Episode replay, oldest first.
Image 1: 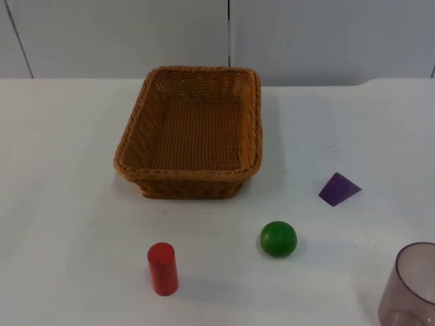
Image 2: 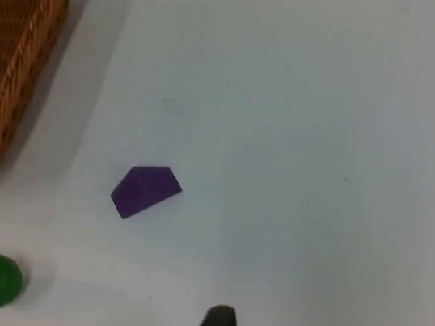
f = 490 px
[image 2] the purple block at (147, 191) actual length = 0.059 meters
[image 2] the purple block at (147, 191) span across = 0.037 meters
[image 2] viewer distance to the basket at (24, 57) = 0.443 meters
